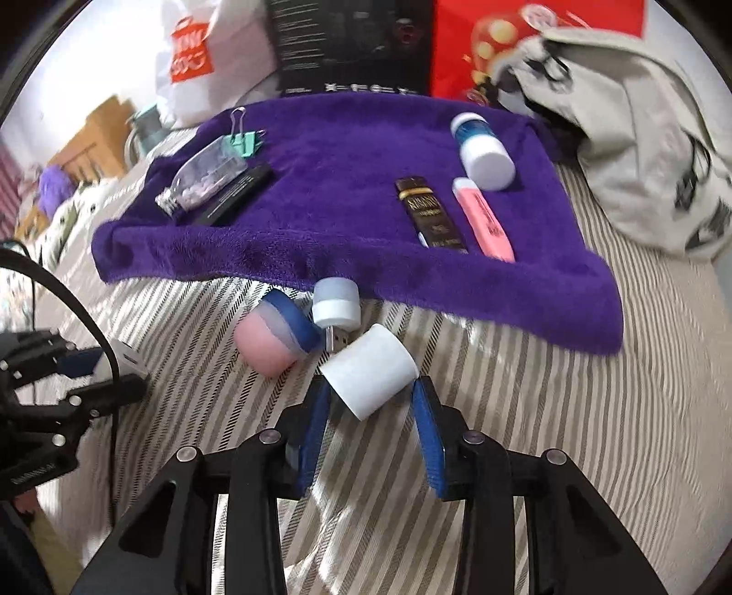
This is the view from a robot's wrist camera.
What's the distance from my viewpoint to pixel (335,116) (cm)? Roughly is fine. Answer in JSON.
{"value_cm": 23}
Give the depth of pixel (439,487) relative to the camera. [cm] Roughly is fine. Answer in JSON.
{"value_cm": 7}
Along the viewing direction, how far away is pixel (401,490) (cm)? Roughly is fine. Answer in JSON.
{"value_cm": 10}
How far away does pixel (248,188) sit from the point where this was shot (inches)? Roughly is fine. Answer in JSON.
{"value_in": 7}
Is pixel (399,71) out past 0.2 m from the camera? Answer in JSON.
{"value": true}
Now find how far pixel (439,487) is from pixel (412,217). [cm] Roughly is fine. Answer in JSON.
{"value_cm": 14}
